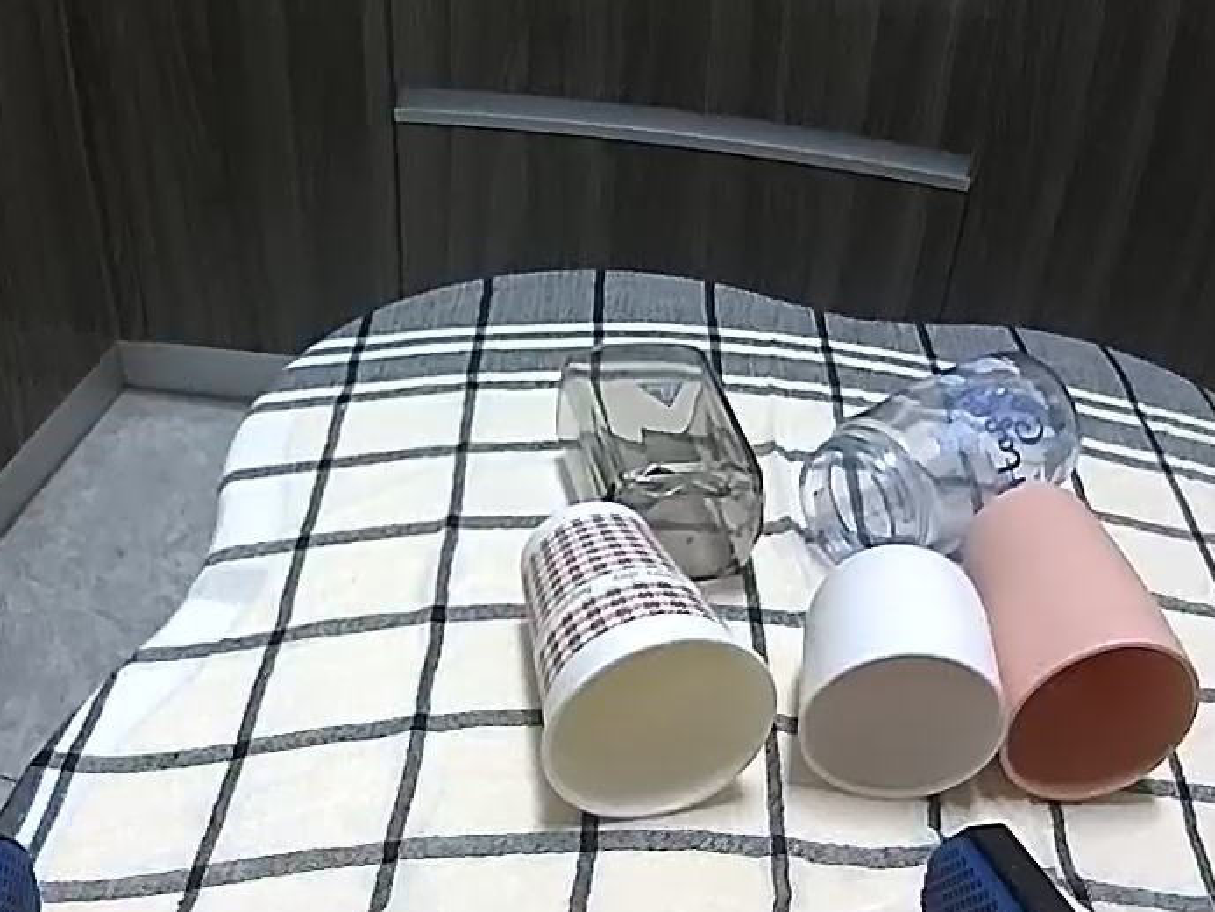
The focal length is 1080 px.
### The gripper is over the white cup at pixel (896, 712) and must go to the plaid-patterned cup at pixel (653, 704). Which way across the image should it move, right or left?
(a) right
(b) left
(b)

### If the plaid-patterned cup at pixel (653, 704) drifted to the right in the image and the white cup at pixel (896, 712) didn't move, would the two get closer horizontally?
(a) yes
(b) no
(a)

